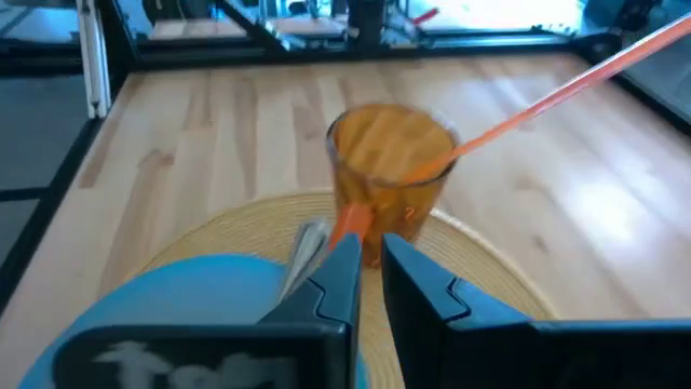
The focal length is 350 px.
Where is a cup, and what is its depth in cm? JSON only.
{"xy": [387, 138], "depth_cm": 26.5}
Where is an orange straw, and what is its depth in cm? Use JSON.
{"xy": [464, 149], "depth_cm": 21.5}
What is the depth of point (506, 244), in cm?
31.7
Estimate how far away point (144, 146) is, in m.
0.394
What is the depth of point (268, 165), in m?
0.379
